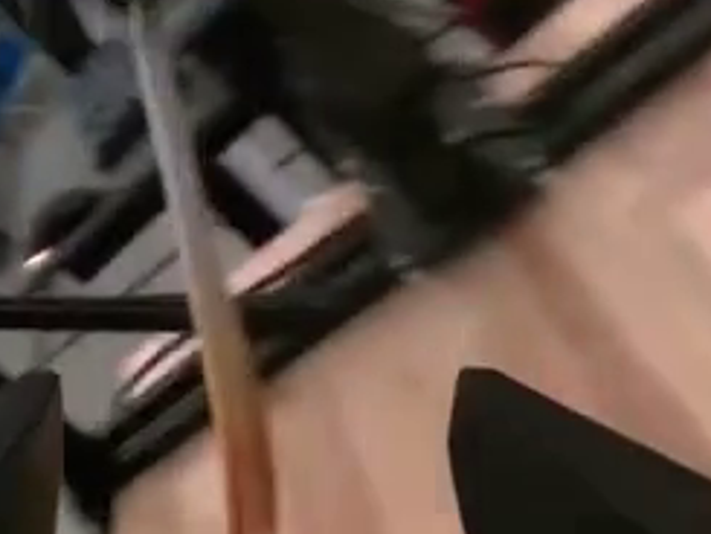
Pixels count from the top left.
Between the surface at (407, 401) and the surface at (457, 195), how far is it (centimeters)? Number only.
14.6
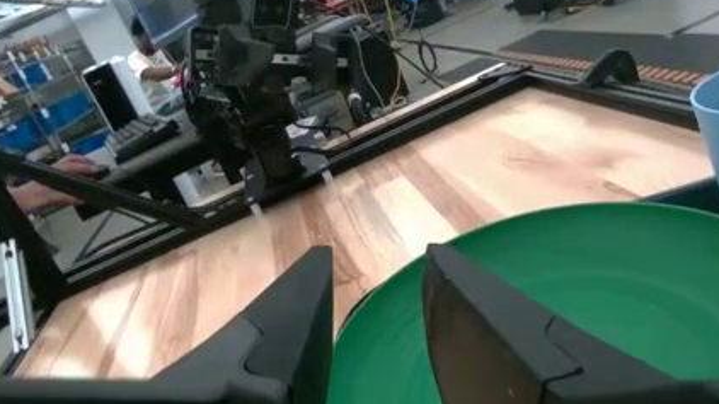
Between the surface at (365, 137) and the surface at (115, 181), how far is it (centimeters)? Number only.
60.1
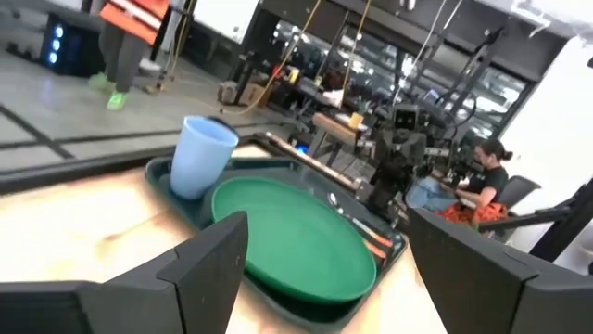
Between the surface at (384, 301) and the surface at (104, 210), how far is it (centimeters)? Number only.
39.0
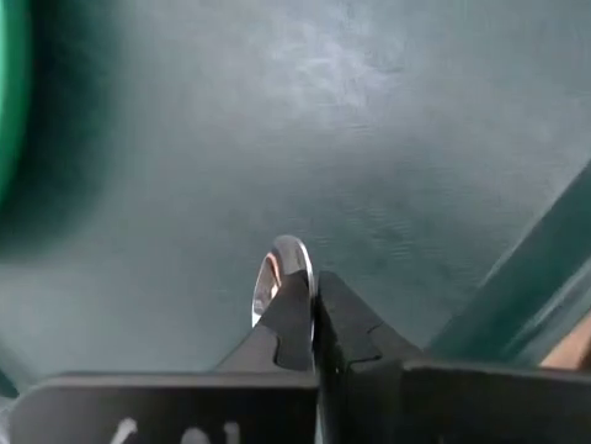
Between the surface at (452, 289) and the surface at (137, 86), how far is it (centimeters)? Number only.
15.5
